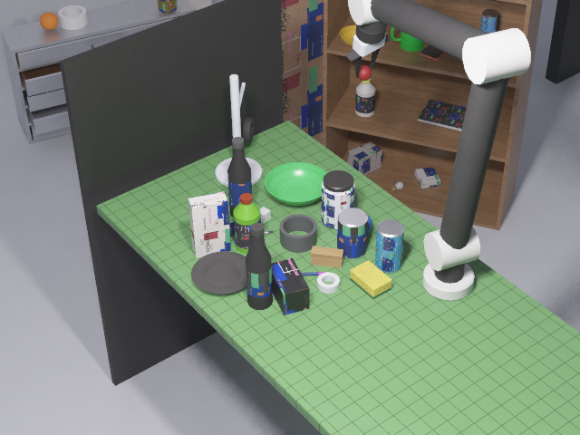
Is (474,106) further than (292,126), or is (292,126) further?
(292,126)

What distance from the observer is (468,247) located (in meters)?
2.593

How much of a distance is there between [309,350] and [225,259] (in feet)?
1.201

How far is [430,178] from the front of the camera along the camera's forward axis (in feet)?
13.694

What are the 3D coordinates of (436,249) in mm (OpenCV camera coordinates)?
(339, 75, 2594)

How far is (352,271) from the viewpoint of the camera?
2.698m

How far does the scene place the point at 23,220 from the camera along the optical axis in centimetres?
407.3

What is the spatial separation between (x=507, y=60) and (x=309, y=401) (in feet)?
2.750

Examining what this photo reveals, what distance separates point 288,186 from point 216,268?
1.227 ft

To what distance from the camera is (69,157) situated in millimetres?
4373

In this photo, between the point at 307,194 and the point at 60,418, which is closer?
the point at 307,194

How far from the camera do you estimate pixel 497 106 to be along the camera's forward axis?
2269mm

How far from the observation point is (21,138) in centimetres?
447.6

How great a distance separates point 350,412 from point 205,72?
3.546ft

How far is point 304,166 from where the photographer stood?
3020 mm

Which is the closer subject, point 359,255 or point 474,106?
point 474,106

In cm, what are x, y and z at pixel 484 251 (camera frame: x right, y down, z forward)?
(68.0, 11.9, 391.3)
